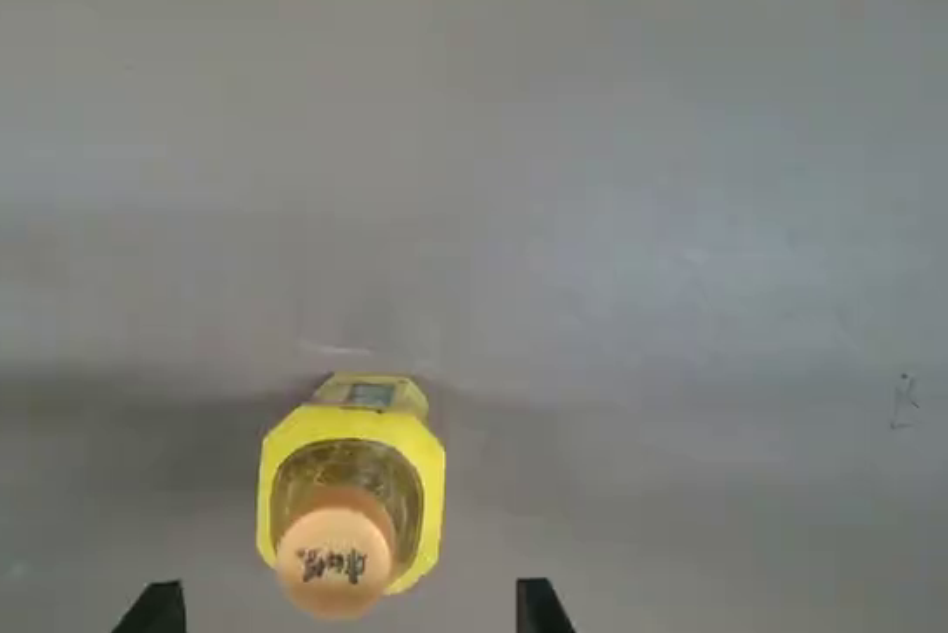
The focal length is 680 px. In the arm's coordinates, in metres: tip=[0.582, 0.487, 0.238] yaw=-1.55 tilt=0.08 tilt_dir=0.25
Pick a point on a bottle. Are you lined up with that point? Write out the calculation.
Bottle: at (351, 508)
Where the gripper would land: (357, 585)
Gap right in the image ≈ -0.002 m
Gap up in the image ≈ 0.017 m
Image right, in the arm's axes = (cos(yaw), sin(yaw)) = (cos(-1.55), sin(-1.55)) = (0.021, -1.000)
Image up, in the arm's axes = (-sin(yaw), cos(yaw)) = (1.000, 0.021)
Move = gap right × image right + gap up × image up = -0.002 × (0.021, -1.000) + 0.017 × (1.000, 0.021) = (0.017, 0.002) m
Goal = tip + move = (0.582, 0.487) + (0.017, 0.002) = (0.599, 0.489) m
Distance to move = √(0.017² + 0.002²) = 0.017 m
Lined up (within 0.02 m)? 0.017 < 0.02, so yes
